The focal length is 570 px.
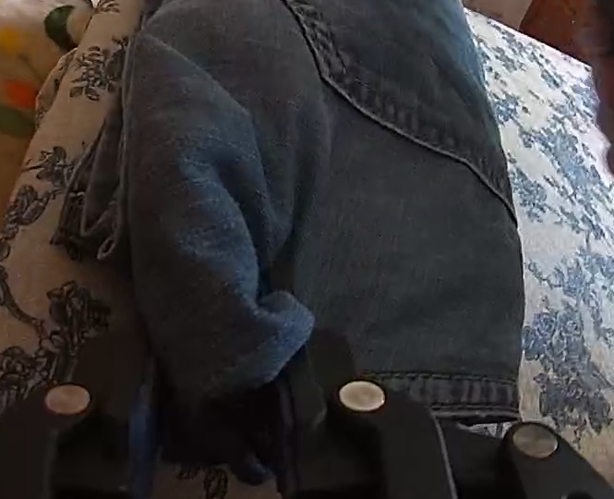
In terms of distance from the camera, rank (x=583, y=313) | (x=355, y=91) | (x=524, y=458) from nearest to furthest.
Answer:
(x=524, y=458)
(x=355, y=91)
(x=583, y=313)

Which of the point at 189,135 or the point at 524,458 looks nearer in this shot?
the point at 524,458

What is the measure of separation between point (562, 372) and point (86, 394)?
0.191m

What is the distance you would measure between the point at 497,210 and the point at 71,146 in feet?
0.475

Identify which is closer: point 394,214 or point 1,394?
point 1,394

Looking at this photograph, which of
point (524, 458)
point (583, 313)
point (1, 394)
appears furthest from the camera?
point (583, 313)

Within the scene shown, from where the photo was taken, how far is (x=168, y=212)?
0.363 ft

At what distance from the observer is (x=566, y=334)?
22.9 cm

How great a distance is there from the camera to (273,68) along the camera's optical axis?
15.2 cm

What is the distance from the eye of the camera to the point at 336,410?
0.271ft

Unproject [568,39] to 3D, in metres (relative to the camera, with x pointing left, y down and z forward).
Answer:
(-1.100, -0.792, 2.036)

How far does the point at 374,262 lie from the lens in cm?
15.4

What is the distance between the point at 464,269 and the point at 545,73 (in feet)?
1.347

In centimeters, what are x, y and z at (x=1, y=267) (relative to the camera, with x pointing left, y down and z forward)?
(8.3, 0.8, 14.1)

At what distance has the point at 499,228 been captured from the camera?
0.173 metres

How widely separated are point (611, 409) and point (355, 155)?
0.157 meters

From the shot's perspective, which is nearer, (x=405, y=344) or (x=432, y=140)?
(x=405, y=344)

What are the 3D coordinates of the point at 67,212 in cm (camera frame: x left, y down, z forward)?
(7.2, -1.0, 16.2)

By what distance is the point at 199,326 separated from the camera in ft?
0.318

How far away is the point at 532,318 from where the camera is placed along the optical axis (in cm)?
22.7

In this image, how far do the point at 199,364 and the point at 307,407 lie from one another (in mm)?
21

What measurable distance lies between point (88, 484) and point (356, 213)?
0.106m

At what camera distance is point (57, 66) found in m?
0.555
